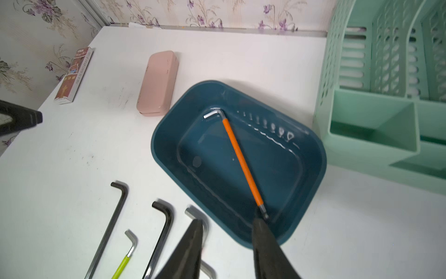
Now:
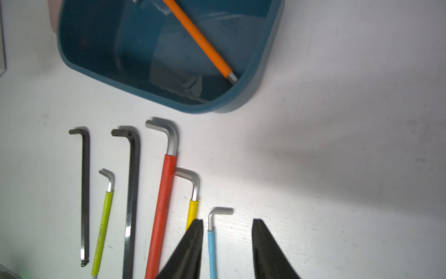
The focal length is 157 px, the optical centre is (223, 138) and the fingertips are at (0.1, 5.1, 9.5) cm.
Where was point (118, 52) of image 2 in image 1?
[180, 144]
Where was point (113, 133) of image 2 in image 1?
[154, 205]
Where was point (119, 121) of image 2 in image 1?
[160, 194]
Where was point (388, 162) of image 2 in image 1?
out of view
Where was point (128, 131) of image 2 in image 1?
[167, 208]
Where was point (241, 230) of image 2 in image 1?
out of view
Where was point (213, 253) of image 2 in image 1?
out of view
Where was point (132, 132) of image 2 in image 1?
[170, 211]
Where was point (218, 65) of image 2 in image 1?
[253, 193]
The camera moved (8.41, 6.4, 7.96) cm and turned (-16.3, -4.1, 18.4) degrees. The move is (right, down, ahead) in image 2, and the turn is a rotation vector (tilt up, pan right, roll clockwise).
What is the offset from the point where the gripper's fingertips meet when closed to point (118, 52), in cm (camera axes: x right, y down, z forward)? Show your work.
Match in image 1: (180, 144)
Lens distortion: small
With the camera's turn undone = (180, 144) rotated by (16.3, 4.1, -18.4) degrees = (188, 111)
Shift in x = 188 − 118 = 70 px
Pixels from centre = 188 − 223 = -35 px
Depth = (focal length × move right − pixels from centre × move ahead) / shift = (157 × 8.41 − (-35) × 7.96) / 70 = (1320.37 − (-278.6)) / 70 = 1598.97 / 70 = 22.8 cm
Right of the camera ≈ -15.3 cm
Down from the camera ≈ -11.7 cm
From the fingertips = (right, down, depth) − fingertips = (-15.3, -11.7, 22.8) − (0.1, 5.1, 9.5) = (-15.4, -16.8, 13.3) cm
Between the fingers? no
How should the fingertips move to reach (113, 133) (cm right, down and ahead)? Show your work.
Match in image 1: (154, 205)
Lens distortion: small
With the camera's turn undone = (154, 205) rotated by (16.3, 4.1, -18.4) degrees = (187, 171)
Shift in x = 187 − 113 = 74 px
Pixels from centre = 187 − 223 = -36 px
Depth = (focal length × move right − pixels from centre × move ahead) / shift = (157 × 8.41 − (-36) × 7.96) / 74 = (1320.37 − (-286.56)) / 74 = 1606.93 / 74 = 21.7 cm
Right of the camera = (x − centre x) × depth / focal length = (113 − 223) × 21.7 / 157 = -15.2 cm
Down from the camera = (y − centre y) × depth / focal length = (133 − 138) × 21.7 / 157 = -0.7 cm
From the fingertips = (right, down, depth) − fingertips = (-15.2, -0.7, 21.7) − (0.1, 5.1, 9.5) = (-15.3, -5.8, 12.2) cm
Between the fingers? no
